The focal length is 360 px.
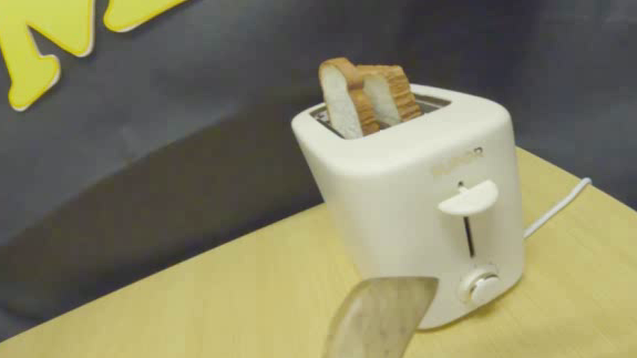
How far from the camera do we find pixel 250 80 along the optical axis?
404 mm

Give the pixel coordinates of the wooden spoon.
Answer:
[369, 337]

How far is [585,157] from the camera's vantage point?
1.466 feet

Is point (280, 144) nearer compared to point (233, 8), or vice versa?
point (233, 8)

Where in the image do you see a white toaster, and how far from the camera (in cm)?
[428, 203], 21.4 cm

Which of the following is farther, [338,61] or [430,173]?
[338,61]

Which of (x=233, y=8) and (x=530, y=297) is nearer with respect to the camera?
(x=530, y=297)

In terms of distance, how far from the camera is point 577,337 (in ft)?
0.645

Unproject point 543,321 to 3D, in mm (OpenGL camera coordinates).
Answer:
(176, -114, -223)

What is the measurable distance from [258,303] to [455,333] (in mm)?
210

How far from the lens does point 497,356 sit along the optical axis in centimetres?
21.1

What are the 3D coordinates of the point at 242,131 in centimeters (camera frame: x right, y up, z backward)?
(-9.0, 6.9, -43.3)

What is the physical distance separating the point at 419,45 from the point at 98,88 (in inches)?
15.37

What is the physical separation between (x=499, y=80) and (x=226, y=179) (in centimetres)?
38.5

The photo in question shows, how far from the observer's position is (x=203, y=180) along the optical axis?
462 millimetres

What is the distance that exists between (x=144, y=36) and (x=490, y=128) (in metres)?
0.385

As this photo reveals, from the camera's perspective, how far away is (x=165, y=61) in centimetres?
38.6

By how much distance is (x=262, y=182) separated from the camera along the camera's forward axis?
0.476m

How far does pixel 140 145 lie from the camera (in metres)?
0.427
